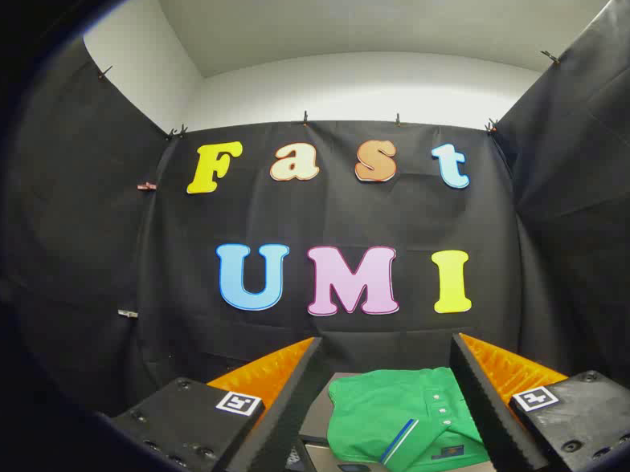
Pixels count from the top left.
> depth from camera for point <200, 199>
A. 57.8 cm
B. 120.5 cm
B
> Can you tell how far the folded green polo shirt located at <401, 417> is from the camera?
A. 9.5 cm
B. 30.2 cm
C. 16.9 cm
B
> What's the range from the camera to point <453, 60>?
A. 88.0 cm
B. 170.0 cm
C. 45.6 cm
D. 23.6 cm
B
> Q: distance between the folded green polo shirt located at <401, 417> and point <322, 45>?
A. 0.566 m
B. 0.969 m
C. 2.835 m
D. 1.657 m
C
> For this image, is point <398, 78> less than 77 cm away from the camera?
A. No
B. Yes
A
